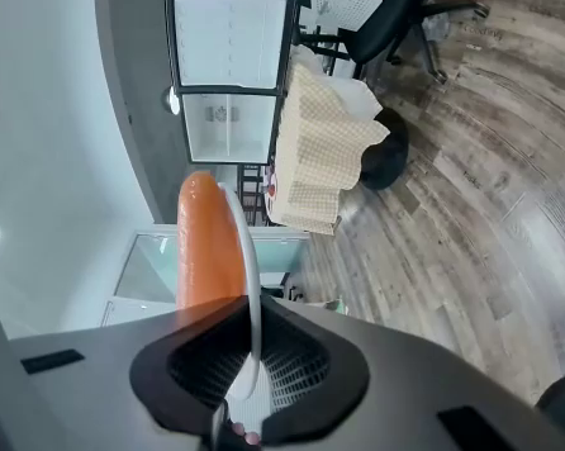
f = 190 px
Question: Estimate the distance from the camera to pixel (x=110, y=82).
Answer: Somewhere near 0.92 m.

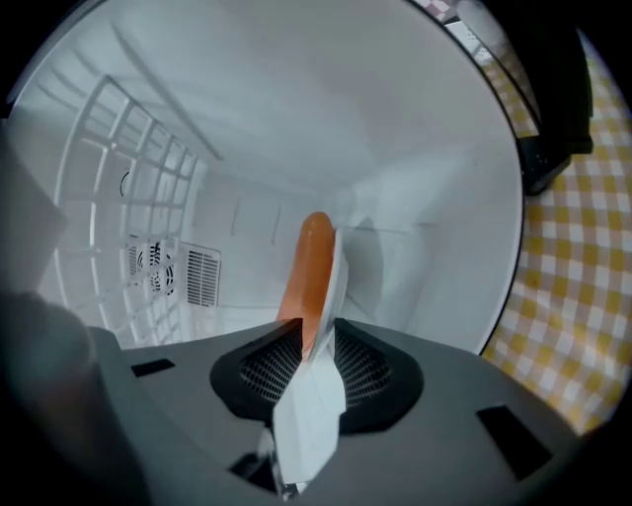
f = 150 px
Question: Estimate the distance from the camera to pixel (x=257, y=141).
Answer: Somewhere near 0.10 m.

